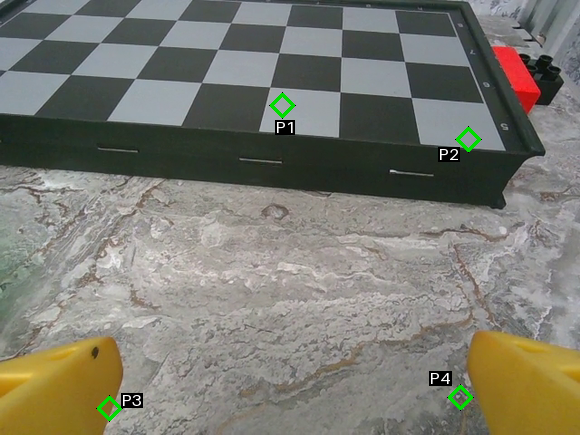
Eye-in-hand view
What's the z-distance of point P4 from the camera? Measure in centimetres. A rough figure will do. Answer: About 14 centimeters.
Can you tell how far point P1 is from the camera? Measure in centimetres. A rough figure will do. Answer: I'd say 19 centimeters.
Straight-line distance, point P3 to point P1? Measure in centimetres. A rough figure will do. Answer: approx 15 centimeters
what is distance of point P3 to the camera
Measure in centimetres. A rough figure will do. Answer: Approximately 9 centimeters.
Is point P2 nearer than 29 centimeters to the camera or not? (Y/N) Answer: Y.
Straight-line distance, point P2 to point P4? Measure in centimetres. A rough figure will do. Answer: ~12 centimeters
